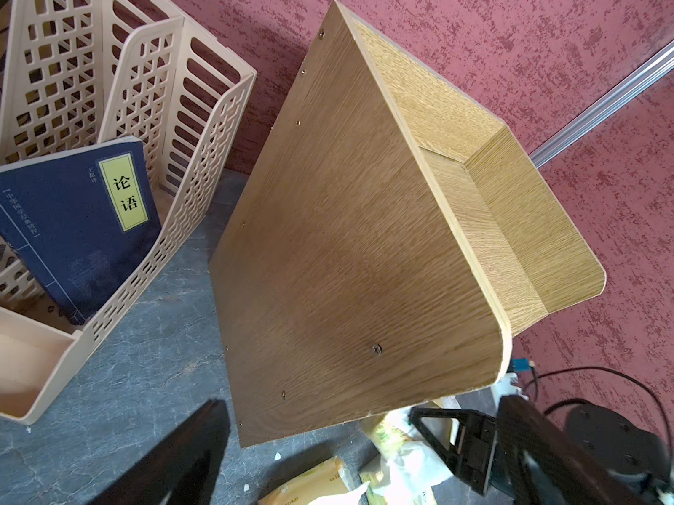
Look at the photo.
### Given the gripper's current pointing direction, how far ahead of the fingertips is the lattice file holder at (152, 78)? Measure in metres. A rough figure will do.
The lattice file holder at (152, 78) is 0.31 metres ahead.

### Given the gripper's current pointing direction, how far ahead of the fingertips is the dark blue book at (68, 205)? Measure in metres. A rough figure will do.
The dark blue book at (68, 205) is 0.21 metres ahead.

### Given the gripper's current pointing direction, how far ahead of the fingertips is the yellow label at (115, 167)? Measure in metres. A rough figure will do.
The yellow label at (115, 167) is 0.25 metres ahead.

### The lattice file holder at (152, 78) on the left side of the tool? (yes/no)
yes

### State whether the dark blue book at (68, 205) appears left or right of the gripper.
left

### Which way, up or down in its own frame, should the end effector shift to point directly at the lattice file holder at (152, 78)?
For pointing at the lattice file holder at (152, 78), the required vertical shift in the tool frame is up.

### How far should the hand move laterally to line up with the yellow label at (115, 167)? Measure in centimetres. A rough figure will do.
Best guess: 27 centimetres to the left.

